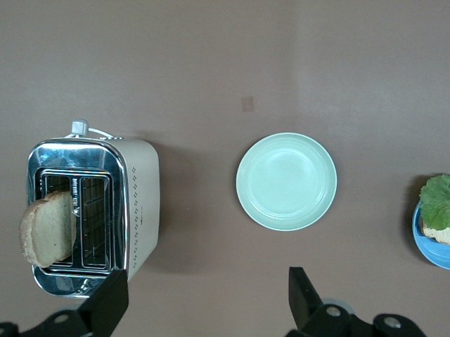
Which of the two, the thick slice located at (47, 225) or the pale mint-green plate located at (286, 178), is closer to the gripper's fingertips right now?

the thick slice

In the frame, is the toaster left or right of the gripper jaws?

left

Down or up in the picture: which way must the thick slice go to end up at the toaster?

up

